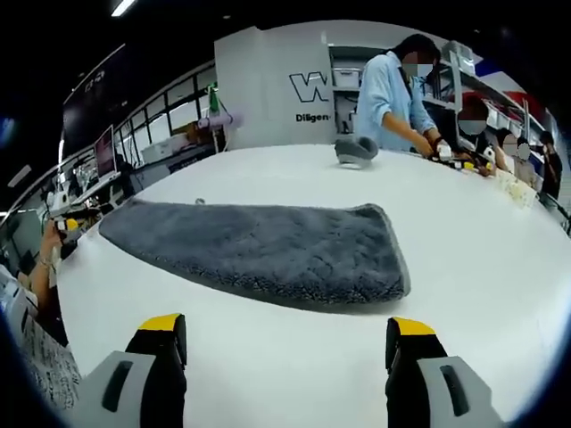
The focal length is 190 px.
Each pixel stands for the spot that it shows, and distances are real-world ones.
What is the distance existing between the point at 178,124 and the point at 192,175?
377.2 cm

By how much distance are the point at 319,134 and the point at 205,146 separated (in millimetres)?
1620

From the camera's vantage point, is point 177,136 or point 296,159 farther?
point 177,136

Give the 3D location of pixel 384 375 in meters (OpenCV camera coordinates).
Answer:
(0.076, 0.113, 0.097)

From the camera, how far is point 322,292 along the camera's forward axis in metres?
0.157

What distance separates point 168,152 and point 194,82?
2131 mm

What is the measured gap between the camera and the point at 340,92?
5.622ft

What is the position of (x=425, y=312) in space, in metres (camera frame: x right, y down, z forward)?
(0.135, 0.081, 0.134)

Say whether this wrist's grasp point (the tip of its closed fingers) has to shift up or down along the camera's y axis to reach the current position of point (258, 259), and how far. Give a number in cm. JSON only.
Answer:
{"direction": "up", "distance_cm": 2.4}

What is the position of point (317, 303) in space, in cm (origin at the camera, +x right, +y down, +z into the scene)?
(2.9, 7.1, 17.0)

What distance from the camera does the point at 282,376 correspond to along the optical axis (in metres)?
0.112

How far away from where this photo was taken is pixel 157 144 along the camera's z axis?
1693 mm

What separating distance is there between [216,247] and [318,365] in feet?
0.576

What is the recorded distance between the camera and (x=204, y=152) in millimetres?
2326

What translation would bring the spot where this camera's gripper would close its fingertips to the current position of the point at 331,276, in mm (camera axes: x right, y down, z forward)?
(29, -13, 35)

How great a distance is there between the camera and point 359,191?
0.379m

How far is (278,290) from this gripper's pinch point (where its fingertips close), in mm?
45

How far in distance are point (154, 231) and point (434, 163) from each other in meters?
1.004

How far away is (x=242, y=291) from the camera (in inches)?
7.52

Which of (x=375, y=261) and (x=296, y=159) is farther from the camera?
(x=296, y=159)

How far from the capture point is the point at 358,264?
168 millimetres

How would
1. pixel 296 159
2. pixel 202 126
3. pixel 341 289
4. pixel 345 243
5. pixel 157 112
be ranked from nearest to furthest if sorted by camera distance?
pixel 341 289 → pixel 345 243 → pixel 296 159 → pixel 202 126 → pixel 157 112

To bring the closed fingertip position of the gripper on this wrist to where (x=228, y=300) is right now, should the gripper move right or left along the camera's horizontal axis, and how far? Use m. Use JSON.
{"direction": "left", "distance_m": 0.072}

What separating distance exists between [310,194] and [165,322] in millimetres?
346

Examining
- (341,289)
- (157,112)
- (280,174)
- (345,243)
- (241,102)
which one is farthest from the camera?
(157,112)

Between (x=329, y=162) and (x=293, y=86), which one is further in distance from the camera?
(x=293, y=86)

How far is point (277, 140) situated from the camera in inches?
97.93
